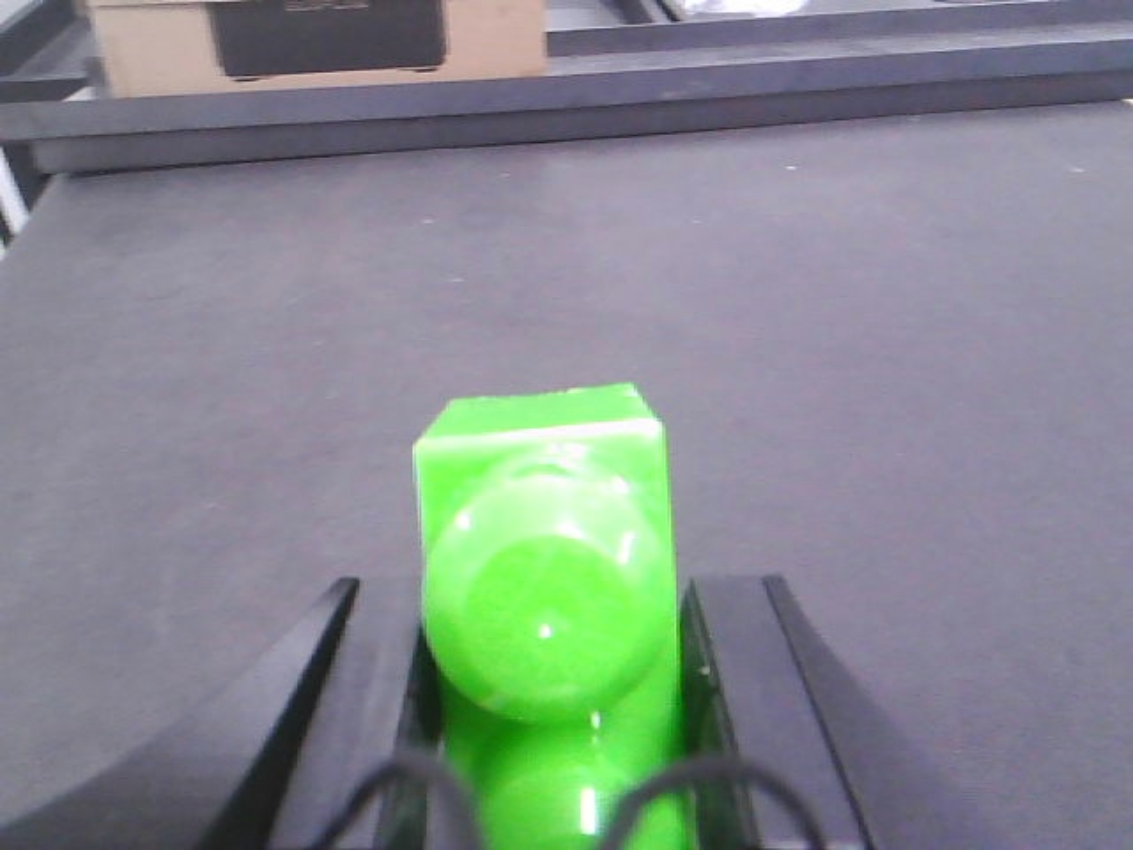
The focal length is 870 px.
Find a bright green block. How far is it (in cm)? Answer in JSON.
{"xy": [549, 597], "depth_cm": 9.6}
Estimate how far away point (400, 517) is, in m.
0.567
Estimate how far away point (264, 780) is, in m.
0.079
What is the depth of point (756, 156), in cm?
101.4
